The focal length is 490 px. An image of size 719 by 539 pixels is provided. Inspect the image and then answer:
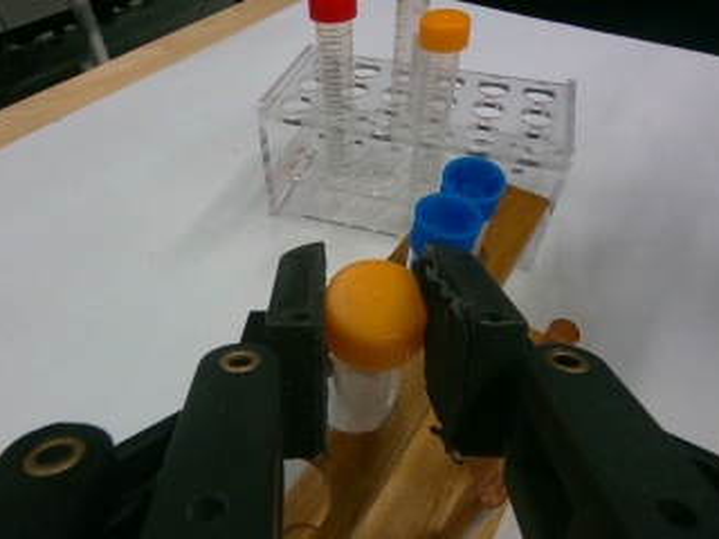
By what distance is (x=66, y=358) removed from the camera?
226 millimetres

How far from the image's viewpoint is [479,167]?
5.19 inches

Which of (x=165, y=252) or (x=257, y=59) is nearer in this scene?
(x=165, y=252)

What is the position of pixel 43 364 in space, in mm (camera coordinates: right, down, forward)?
(-151, 46, 223)

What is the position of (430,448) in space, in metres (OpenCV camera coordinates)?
(0.027, 0.068, 0.188)

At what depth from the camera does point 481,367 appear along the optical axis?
7.3 cm

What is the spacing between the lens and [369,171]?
259mm

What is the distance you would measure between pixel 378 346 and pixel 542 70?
0.42 meters

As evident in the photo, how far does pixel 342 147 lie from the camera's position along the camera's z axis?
0.827 feet

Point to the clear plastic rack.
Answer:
(378, 147)

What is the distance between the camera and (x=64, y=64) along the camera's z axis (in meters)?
1.77

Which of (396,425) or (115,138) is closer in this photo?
(396,425)

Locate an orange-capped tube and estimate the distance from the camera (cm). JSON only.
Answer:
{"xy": [374, 317], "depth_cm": 8.5}

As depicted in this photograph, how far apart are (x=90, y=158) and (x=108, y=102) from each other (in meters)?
0.08

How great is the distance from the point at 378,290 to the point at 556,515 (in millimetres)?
43

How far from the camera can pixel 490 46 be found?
462mm

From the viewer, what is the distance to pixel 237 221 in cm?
29.5

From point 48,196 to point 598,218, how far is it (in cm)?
35.0

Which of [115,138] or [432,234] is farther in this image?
[115,138]
